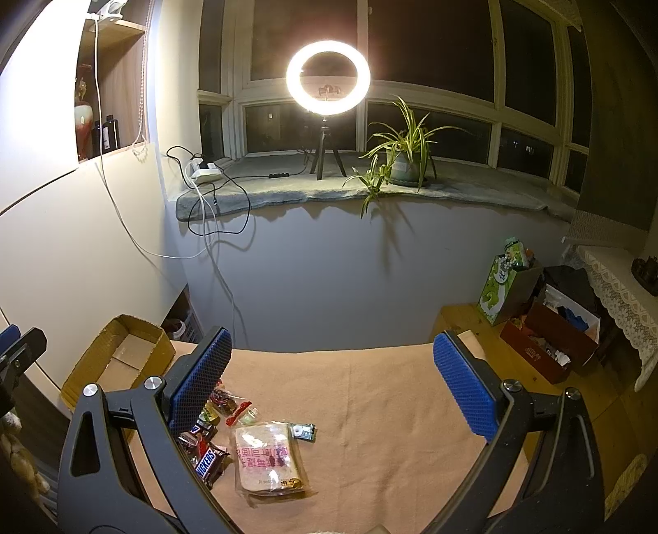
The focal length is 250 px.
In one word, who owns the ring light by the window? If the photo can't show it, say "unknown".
Unknown

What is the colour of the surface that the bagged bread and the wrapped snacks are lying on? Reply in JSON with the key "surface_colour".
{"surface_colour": "tan"}

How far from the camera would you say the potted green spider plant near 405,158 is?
approx. 63.5 centimeters

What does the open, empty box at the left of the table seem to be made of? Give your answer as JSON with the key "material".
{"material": "cardboard"}

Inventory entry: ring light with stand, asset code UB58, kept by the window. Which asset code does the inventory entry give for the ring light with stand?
Asset code UB58

